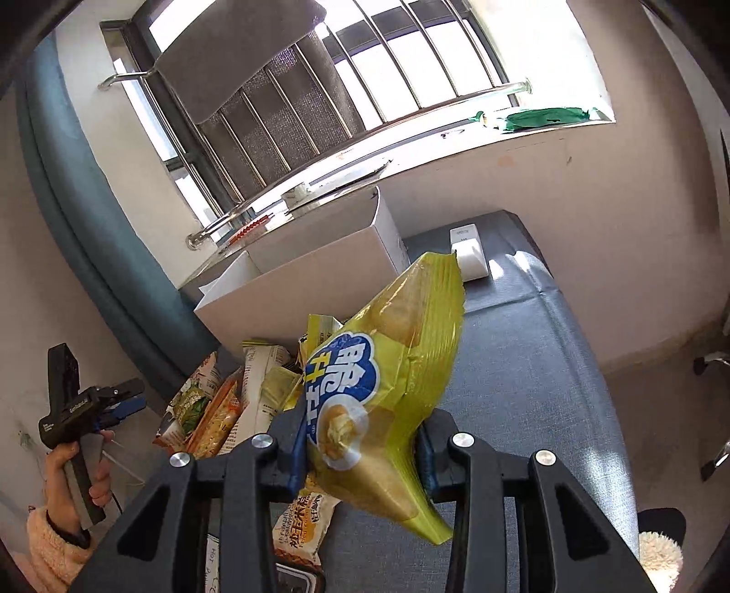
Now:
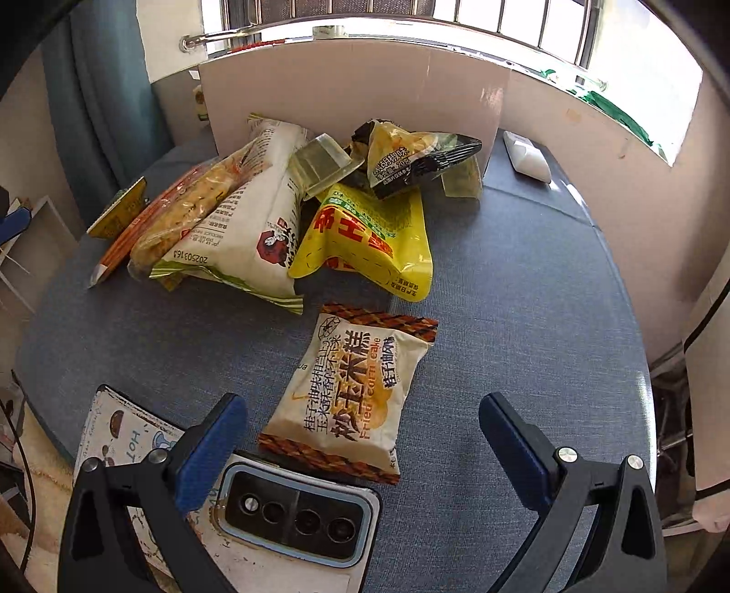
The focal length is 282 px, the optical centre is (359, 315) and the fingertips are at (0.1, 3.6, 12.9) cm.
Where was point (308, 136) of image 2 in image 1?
[278, 356]
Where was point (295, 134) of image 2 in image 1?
[266, 360]
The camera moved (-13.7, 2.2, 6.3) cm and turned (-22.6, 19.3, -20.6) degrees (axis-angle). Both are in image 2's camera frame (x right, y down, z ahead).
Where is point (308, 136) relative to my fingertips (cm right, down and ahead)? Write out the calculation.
Same point in image 1: (278, 356)
Lens distortion: large, but it mostly cancels out here
Corrected for the turn = (278, 356) rotated by (22.6, -19.3, 20.6) degrees = (163, 182)
Shift in x = 163 − 308 = -145 px
Pixels from centre = 163 − 359 = -196 px
Depth = (focal length × move right − pixels from centre × move ahead) ÷ shift = (282 × (-13.7) − (-196) × 6.3) ÷ (-145) = (-3863.4 − (-1234.8)) ÷ (-145) = -2628.6 ÷ (-145) = 18.1 cm
Right of the camera ≈ -3.9 cm
Down from the camera ≈ -13.7 cm
From the fingertips = (right, down, depth) − fingertips = (-3.9, -13.7, 18.1) − (0.1, 3.6, 12.9) = (-4.0, -17.3, 5.2) cm
Between the fingers? no
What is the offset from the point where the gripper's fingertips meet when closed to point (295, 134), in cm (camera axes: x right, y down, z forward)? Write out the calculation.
Same point in image 1: (266, 360)
Lens distortion: large, but it mostly cancels out here
Corrected for the turn = (266, 360) rotated by (22.6, -19.3, 20.6) degrees = (145, 180)
Shift in x = 145 − 295 = -150 px
Pixels from centre = 145 − 359 = -214 px
Depth = (focal length × move right − pixels from centre × move ahead) ÷ shift = (282 × (-13.7) − (-214) × 6.3) ÷ (-150) = (-3863.4 − (-1348.2)) ÷ (-150) = -2515.2 ÷ (-150) = 16.8 cm
Right of the camera ≈ -4.6 cm
Down from the camera ≈ -13.0 cm
From the fingertips = (right, down, depth) − fingertips = (-4.6, -13.0, 16.8) − (0.1, 3.6, 12.9) = (-4.7, -16.6, 3.9) cm
Between the fingers? no
